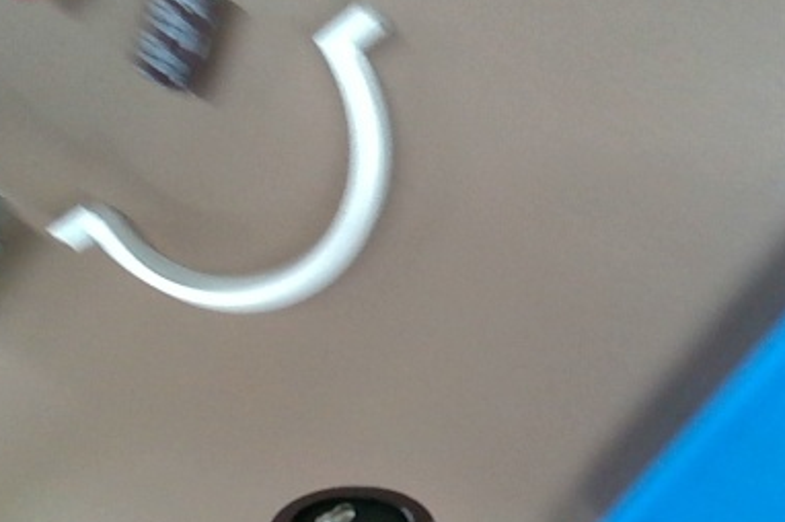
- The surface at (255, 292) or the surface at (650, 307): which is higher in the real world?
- It's the surface at (255, 292).
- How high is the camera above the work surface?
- The camera is at 39.8 cm.
